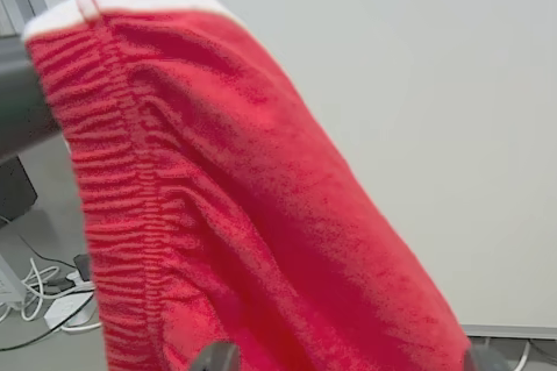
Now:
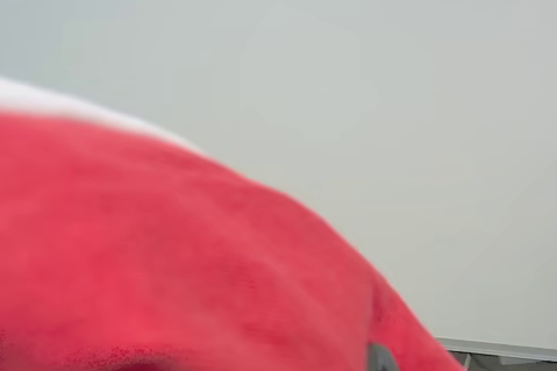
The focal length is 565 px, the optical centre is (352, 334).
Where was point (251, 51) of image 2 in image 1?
[320, 72]
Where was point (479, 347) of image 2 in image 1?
[537, 332]
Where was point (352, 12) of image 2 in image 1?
[410, 30]
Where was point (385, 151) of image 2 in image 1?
[442, 152]
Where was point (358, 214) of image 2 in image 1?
[419, 212]
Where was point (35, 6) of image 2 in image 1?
hidden
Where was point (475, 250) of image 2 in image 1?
[529, 238]
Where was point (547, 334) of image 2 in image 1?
out of view
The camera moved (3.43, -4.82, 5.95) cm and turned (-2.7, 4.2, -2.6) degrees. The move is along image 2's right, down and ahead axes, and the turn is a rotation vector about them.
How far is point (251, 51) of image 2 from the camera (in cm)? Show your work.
In image 1: (320, 72)
Lens distortion: small
Without the rotation = (320, 72) rotated by (2.7, -4.2, 2.6) degrees = (290, 35)
Disparity in x = 290 − 251 = 39 px
Pixels from centre = 290 − 352 = -62 px
Depth = (focal length × move right − pixels from centre × move ahead) / disparity = (565 × 3.43 − (-62) × 5.95) / 39 = (1937.95 − (-368.9)) / 39 = 2306.85 / 39 = 59.1 cm
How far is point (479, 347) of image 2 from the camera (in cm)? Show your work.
In image 1: (537, 332)
Lens distortion: small
Without the rotation = (537, 332) rotated by (2.7, -4.2, 2.6) degrees = (493, 313)
Disparity in y = 313 − 347 = -34 px
Pixels from centre = 313 − 334 = -21 px
Depth = (focal length × move down − pixels from centre × move ahead) / disparity = (565 × (-4.82) − (-21) × 5.95) / (-34) = (-2723.3 − (-124.95)) / (-34) = -2598.35 / (-34) = 76.4 cm
